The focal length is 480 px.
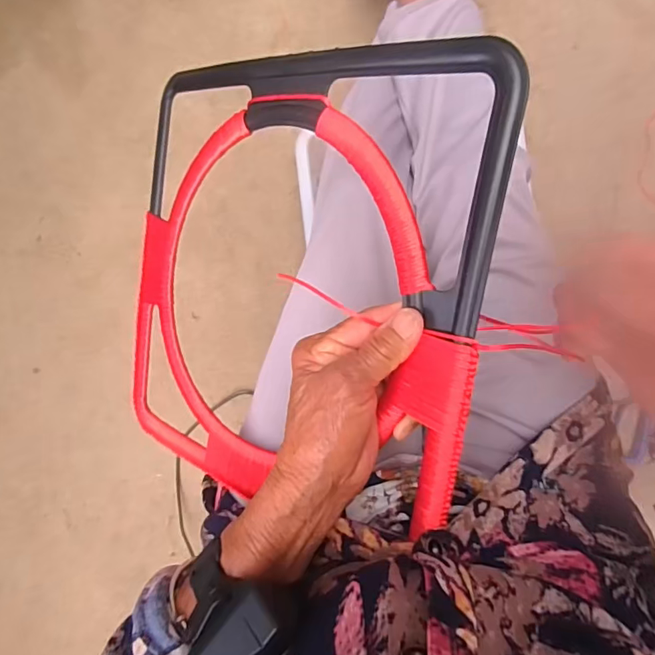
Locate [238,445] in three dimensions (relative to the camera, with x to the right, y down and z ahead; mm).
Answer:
(-74, 97, 392)

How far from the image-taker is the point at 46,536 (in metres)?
0.805

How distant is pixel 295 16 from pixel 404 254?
2.120 feet

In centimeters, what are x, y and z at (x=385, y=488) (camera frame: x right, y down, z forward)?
(4.3, 12.1, 35.7)

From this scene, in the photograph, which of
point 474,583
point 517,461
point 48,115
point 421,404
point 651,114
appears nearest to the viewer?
point 474,583

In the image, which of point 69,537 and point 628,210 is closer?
point 628,210

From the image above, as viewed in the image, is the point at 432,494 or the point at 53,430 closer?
the point at 432,494

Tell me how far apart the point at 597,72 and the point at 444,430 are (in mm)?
675

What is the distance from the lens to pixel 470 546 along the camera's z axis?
30.0 centimetres

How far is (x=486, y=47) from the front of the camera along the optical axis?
9.37 inches

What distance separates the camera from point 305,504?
0.261 m

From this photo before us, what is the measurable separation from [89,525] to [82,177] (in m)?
0.574

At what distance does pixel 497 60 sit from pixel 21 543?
3.297ft

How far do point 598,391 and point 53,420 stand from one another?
0.806m

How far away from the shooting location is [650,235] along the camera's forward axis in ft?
2.205

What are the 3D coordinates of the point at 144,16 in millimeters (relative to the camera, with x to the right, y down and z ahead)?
(-291, -496, 758)

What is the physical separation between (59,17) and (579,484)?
96.5 cm

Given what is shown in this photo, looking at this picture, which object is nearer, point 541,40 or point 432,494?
point 432,494

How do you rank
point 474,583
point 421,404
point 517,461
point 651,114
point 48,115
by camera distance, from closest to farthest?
point 474,583
point 421,404
point 517,461
point 651,114
point 48,115

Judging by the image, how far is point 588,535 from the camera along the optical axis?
320 mm

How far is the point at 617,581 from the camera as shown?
0.305 m

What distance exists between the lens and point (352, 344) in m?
0.278

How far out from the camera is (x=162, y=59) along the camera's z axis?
0.755 meters
